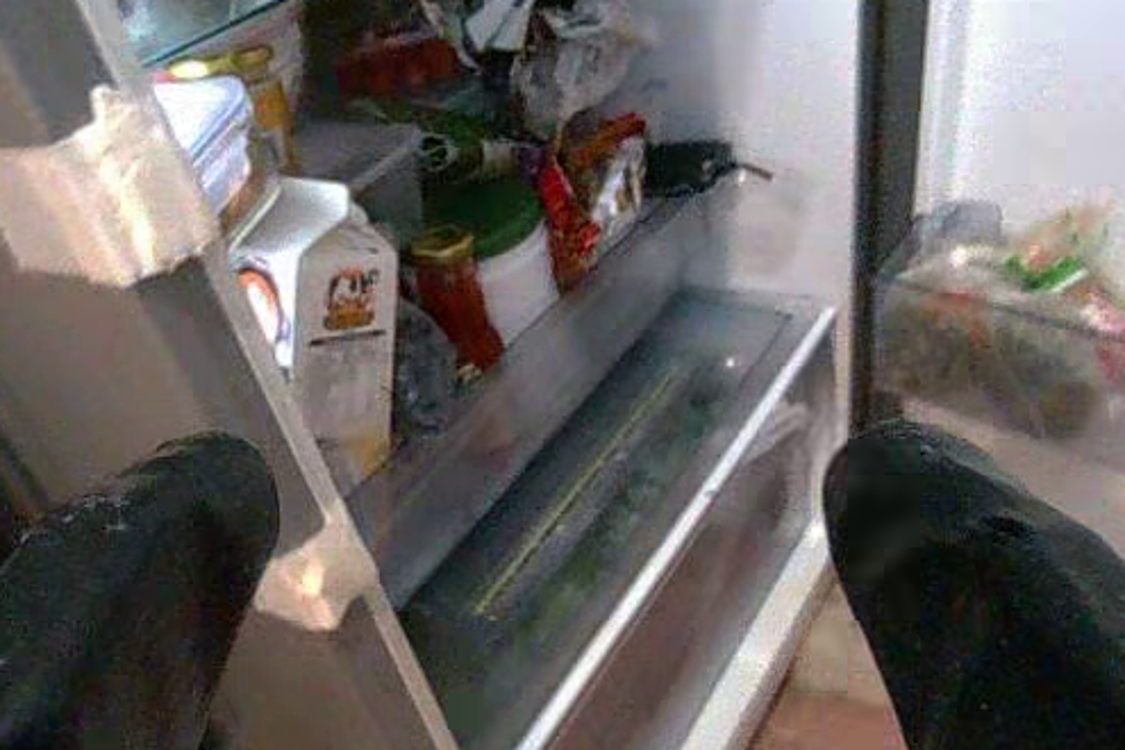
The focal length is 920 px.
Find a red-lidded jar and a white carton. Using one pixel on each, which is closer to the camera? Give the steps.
Red-lidded jar: pixel (451, 292), depth ≈ 60.0 cm
White carton: pixel (328, 312), depth ≈ 49.7 cm
Comparison: 49.7 < 60.0
Closer: white carton
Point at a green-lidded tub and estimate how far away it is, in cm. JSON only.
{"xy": [507, 269], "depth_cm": 62.9}
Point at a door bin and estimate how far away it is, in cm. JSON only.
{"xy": [1030, 337], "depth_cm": 62.7}
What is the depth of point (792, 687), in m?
0.919
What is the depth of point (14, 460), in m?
0.460
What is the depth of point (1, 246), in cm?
28.6
